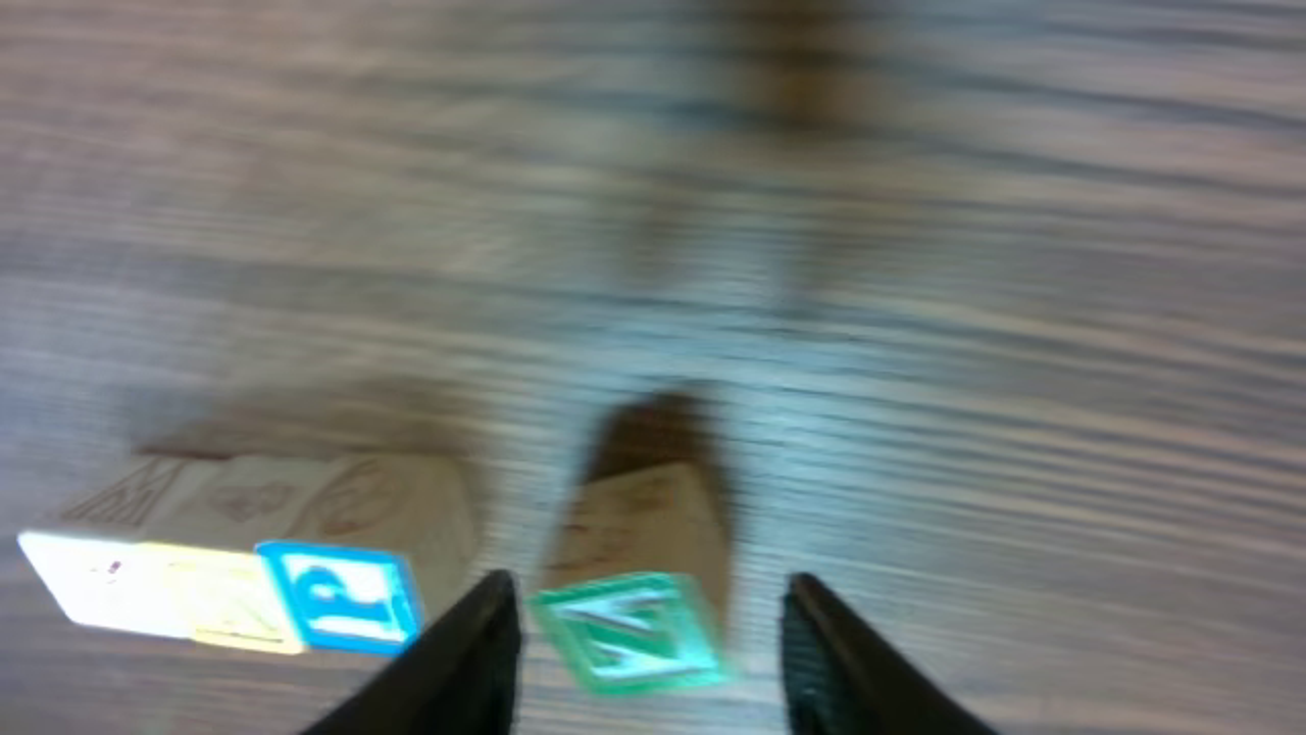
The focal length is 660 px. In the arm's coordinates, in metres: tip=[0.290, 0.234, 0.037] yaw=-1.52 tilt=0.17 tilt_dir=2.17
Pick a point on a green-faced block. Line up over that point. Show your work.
Green-faced block: pixel (627, 623)
Spot straight below the gripper: (679, 434)
Gap right in the picture ~ -0.005 m
Gap up in the picture ~ -0.015 m
Picture right, in the arm's axes = (cos(yaw), sin(yaw)) = (cos(-1.52), sin(-1.52)) = (0.051, -0.999)
Picture up, in the arm's axes = (-sin(yaw), cos(yaw)) = (0.999, 0.051)
Move = gap right * picture right + gap up * picture up = -0.005 * (0.051, -0.999) + (-0.015) * (0.999, 0.051) = (-0.015, 0.004) m
Target = tip + move = (0.290, 0.234) + (-0.015, 0.004) = (0.275, 0.238) m
Length of the move = sqrt((-0.015)**2 + 0.004**2) = 0.016 m
Lined up before the move (within 0.02 m)? 0.016 < 0.02, so yes
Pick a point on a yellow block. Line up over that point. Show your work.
Yellow block: pixel (219, 582)
Spot straight below the gripper: (679, 434)
Gap right in the picture ~ -0.088 m
Gap up in the picture ~ -0.026 m
Picture right, in the arm's axes = (cos(yaw), sin(yaw)) = (cos(-1.52), sin(-1.52)) = (0.051, -0.999)
Picture up, in the arm's axes = (-sin(yaw), cos(yaw)) = (0.999, 0.051)
Move = gap right * picture right + gap up * picture up = -0.088 * (0.051, -0.999) + (-0.026) * (0.999, 0.051) = (-0.030, 0.087) m
Target = tip + move = (0.290, 0.234) + (-0.030, 0.087) = (0.260, 0.321) m
Length of the move = sqrt((-0.030)**2 + 0.087**2) = 0.092 m
Lined up before the move (within 0.02 m)? 0.092 >= 0.02, so no
